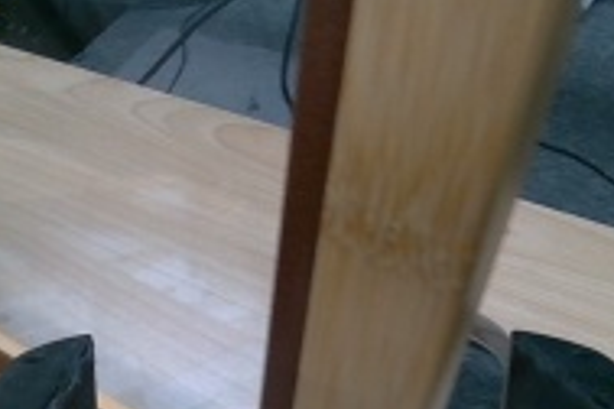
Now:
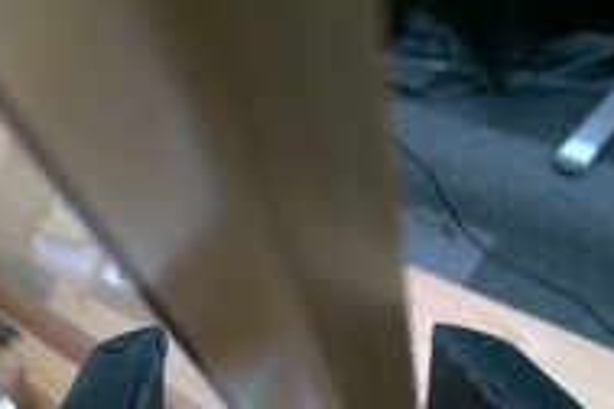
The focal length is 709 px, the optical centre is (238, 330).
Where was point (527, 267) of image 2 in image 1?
hidden
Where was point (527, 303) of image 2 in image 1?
[531, 171]
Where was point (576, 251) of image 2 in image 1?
[581, 106]
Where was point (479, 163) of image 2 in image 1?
hidden
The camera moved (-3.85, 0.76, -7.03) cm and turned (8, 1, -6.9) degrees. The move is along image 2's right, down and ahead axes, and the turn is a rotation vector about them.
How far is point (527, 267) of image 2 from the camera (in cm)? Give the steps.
In image 1: hidden, so can't triangulate
Depth by eye: about 134.3 cm
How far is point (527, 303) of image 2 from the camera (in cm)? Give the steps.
In image 1: (531, 171)
Lens distortion: small
With the camera's turn undone = (531, 171) rotated by (-8, -1, 6.9) degrees = (522, 307)
Disparity in x = 522 - 527 = -5 px, too small to triangulate
Depth by eye: about 128.3 cm
